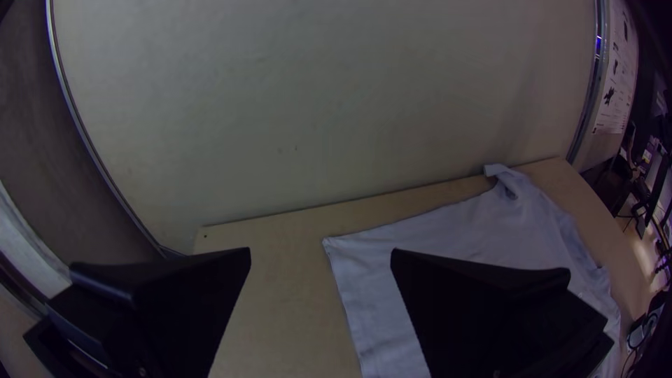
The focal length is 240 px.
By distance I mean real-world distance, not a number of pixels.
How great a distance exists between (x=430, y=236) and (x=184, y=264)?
451mm

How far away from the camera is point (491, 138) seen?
484 millimetres

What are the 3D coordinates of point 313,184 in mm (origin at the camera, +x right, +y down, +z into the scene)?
(-14, -15, 495)

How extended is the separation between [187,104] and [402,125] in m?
0.39

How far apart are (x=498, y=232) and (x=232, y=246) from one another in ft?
1.84

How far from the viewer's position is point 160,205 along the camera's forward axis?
0.45 m

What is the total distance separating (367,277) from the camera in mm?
387

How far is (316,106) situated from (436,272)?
1.199 ft

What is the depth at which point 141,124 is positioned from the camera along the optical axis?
334 millimetres

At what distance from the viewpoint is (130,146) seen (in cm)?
35.2

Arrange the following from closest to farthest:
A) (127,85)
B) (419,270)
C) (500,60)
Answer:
(419,270)
(127,85)
(500,60)

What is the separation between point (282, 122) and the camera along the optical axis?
1.306 ft

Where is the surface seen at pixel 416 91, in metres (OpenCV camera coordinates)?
(0.175, -0.186, 0.394)

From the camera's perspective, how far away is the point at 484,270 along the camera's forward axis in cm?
5.7

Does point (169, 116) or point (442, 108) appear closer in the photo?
point (169, 116)

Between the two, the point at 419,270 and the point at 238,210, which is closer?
the point at 419,270

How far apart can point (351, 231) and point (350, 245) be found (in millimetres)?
34

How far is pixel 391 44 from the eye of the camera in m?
0.33

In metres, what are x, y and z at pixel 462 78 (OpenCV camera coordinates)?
(0.281, -0.227, 0.381)

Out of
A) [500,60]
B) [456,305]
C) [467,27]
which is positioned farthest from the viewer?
[500,60]

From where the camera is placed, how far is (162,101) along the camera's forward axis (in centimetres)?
32.1

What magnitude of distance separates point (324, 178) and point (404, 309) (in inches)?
11.47
